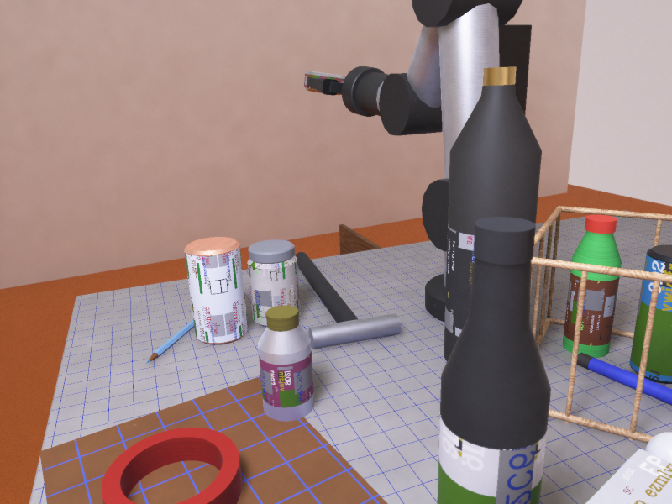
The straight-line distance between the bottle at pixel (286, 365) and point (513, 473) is 24 cm.
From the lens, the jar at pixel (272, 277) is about 66 cm away.
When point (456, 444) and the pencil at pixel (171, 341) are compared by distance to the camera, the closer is point (456, 444).
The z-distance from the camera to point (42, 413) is 208 cm.
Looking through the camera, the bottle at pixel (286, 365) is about 48 cm away.
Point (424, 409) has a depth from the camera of 51 cm.
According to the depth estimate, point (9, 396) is 220 cm from the camera.
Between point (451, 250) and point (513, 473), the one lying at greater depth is point (451, 250).
